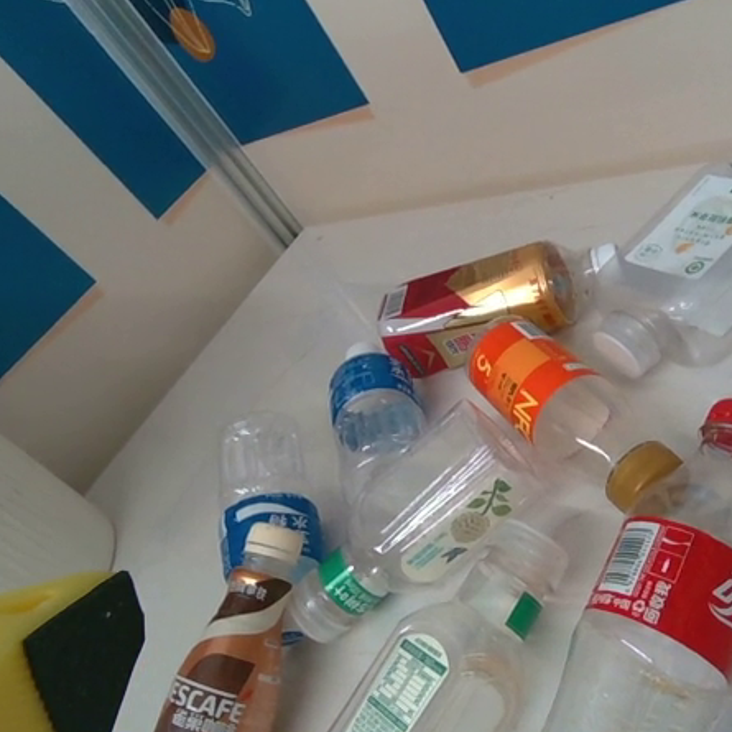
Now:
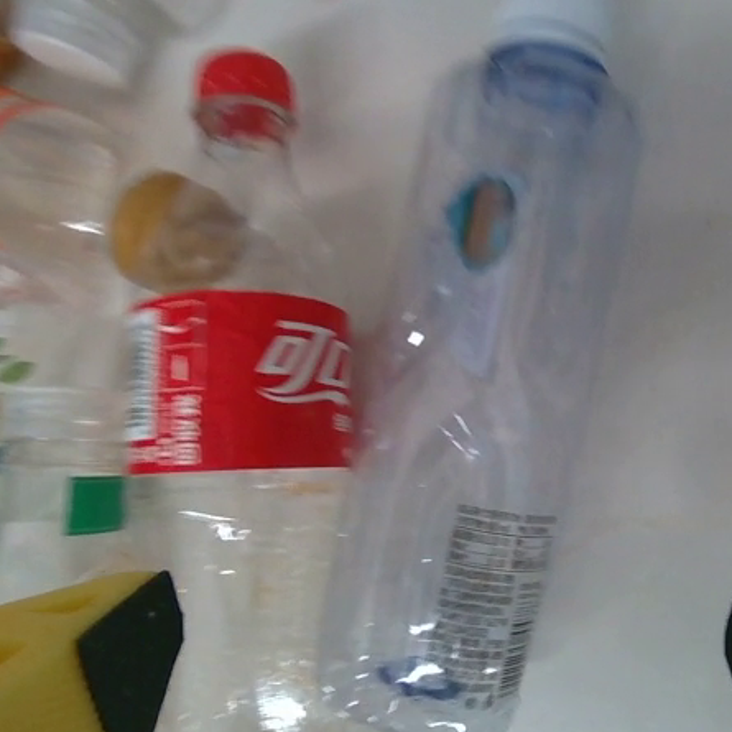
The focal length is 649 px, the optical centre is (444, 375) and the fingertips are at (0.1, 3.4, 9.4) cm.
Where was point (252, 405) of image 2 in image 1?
[701, 609]
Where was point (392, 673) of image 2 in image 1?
out of view
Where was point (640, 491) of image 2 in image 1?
out of view
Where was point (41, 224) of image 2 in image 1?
[563, 434]
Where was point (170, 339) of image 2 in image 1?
[664, 546]
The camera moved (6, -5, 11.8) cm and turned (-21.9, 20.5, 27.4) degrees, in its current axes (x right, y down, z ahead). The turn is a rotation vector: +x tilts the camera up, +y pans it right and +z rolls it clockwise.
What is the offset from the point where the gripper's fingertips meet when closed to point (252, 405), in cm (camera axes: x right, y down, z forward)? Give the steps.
Match in image 1: (701, 609)
Lens distortion: small
With the camera's turn undone = (701, 609) rotated by (21.9, -20.5, -27.4) degrees = (471, 275)
Disparity in x = 471 − 252 = 219 px
Pixels from centre = 471 − 444 = 27 px
Depth = (focal length × move right − pixels from centre × move ahead) / disparity = (649 × 6 − 27 × 11.8) / 219 = (3894 − 318.6) / 219 = 3575.4 / 219 = 16.3 cm
Right of the camera = (x − centre x) × depth / focal length = (252 − 444) × 16.3 / 649 = -4.8 cm
Down from the camera = (y − centre y) × depth / focal length = (405 − 375) × 16.3 / 649 = 0.8 cm
From the fingertips = (right, down, depth) − fingertips = (-4.8, 0.8, 16.3) − (0.1, 3.4, 9.4) = (-4.9, -2.6, 6.9) cm
If I closed now, would that point be between the fingertips? no
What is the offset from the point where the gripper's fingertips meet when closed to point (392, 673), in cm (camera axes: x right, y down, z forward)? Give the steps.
Match in image 1: out of view, so can't triangulate
Depth ≈ 14.4 cm
Right of the camera = (x − centre x) × depth / focal length = (392 − 444) × 14.4 / 649 = -1.2 cm
Down from the camera = (y − centre y) × depth / focal length = (673 − 375) × 14.4 / 649 = 6.6 cm
From the fingertips = (right, down, depth) − fingertips = (-1.2, 6.6, 14.4) − (0.1, 3.4, 9.4) = (-1.3, 3.2, 5.0) cm
If I closed now, would that point be between the fingertips? no
